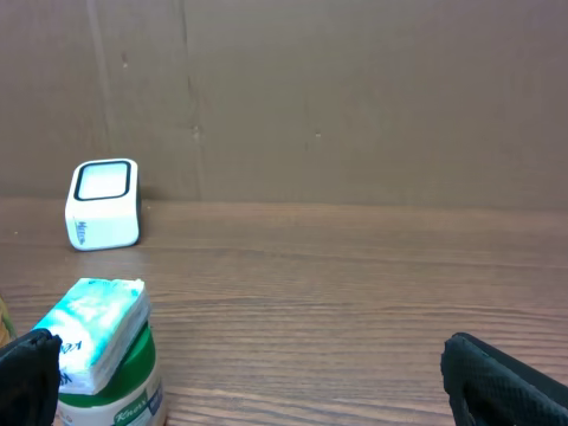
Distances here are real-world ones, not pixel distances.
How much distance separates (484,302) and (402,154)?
0.260 meters

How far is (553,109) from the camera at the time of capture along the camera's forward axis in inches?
21.62

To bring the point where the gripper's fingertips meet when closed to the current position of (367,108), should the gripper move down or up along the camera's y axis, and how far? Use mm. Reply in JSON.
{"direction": "up", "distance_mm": 187}

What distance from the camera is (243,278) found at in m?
0.443

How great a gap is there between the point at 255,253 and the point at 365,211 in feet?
0.686

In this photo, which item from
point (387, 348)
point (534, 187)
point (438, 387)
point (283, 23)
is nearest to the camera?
point (438, 387)

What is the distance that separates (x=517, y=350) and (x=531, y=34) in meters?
0.403

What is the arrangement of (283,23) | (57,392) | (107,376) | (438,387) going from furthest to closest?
(283,23) → (438,387) → (107,376) → (57,392)

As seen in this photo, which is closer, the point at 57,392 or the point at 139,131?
the point at 57,392

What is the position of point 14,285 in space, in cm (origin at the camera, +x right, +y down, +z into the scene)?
(-31.2, 8.5, 42.3)

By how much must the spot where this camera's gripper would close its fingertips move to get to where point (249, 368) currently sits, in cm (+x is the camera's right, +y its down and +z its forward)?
(-2.4, 9.8, 23.0)

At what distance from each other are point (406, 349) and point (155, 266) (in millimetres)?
295

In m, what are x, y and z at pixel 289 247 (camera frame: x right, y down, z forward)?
(0.006, 0.046, 0.506)

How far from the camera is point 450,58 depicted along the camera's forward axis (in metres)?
0.529

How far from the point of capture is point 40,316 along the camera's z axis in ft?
1.235

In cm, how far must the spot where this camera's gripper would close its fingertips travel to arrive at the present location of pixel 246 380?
24.3

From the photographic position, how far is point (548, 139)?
0.567 meters

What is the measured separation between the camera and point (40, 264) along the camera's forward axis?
0.465 meters

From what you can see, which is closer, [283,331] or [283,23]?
[283,331]

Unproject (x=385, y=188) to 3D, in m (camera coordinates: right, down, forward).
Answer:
(0.159, -0.039, 0.620)

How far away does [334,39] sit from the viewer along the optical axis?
530 mm

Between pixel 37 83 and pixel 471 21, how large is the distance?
25.34 inches

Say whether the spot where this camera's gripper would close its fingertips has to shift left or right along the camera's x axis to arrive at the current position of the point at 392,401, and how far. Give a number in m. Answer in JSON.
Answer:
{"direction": "right", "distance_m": 0.089}

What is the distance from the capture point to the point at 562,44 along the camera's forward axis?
20.22 inches

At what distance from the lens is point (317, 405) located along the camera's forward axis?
11.60 inches

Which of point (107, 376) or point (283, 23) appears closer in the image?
point (107, 376)

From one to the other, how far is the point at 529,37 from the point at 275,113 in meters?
0.347
